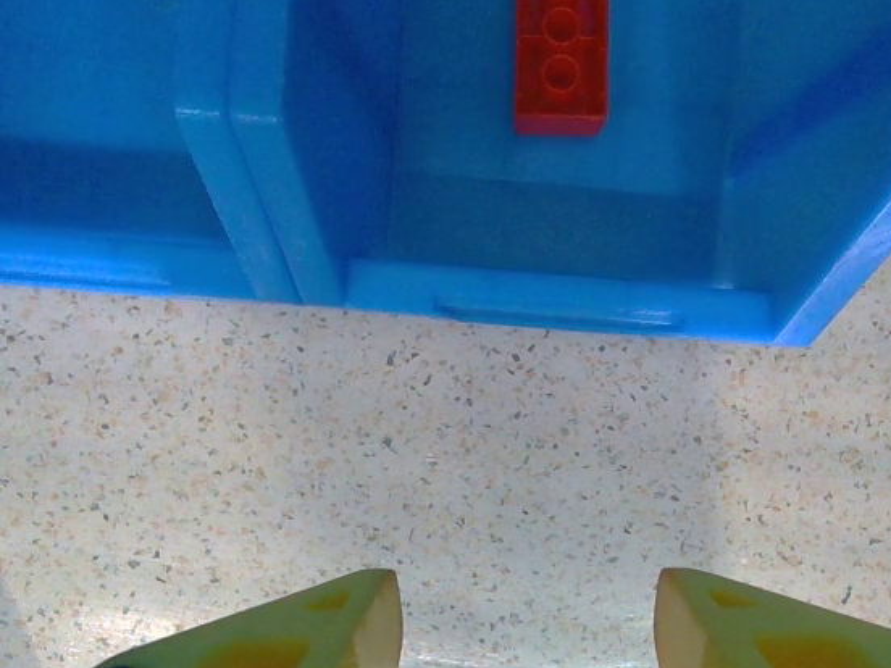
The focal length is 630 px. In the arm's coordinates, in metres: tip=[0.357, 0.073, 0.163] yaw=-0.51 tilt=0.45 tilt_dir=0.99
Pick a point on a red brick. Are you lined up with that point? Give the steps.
Red brick: at (562, 54)
Where the gripper would land: (512, 454)
Offset right in the picture: about 0.018 m
Offset up in the picture: about 0.140 m
Picture right, in the arm's axes = (cos(yaw), sin(yaw)) = (cos(-0.51), sin(-0.51)) = (0.873, -0.488)
Picture up, in the arm's axes = (-sin(yaw), cos(yaw)) = (0.488, 0.873)
Move = offset right * picture right + offset up * picture up = 0.018 * (0.873, -0.488) + 0.140 * (0.488, 0.873) = (0.084, 0.113) m
Target = tip + move = (0.357, 0.073) + (0.084, 0.113) = (0.441, 0.186) m
Length of the move = sqrt(0.084^2 + 0.113^2) = 0.141 m
Lined up (within 0.02 m)? 0.141 >= 0.02, so no
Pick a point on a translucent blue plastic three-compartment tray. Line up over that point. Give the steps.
Translucent blue plastic three-compartment tray: at (549, 288)
Where the gripper would land: (512, 454)
Offset right in the picture: about 0.010 m
Offset up in the picture: about 0.057 m
Picture right, in the arm's axes = (cos(yaw), sin(yaw)) = (cos(-0.51), sin(-0.51)) = (0.873, -0.488)
Picture up, in the arm's axes = (-sin(yaw), cos(yaw)) = (0.488, 0.873)
Move = offset right * picture right + offset up * picture up = 0.010 * (0.873, -0.488) + 0.057 * (0.488, 0.873) = (0.037, 0.045) m
Target = tip + move = (0.357, 0.073) + (0.037, 0.045) = (0.394, 0.118) m
Length of the move = sqrt(0.037^2 + 0.045^2) = 0.058 m
Lined up already (within 0.02 m)? 0.058 >= 0.02, so no
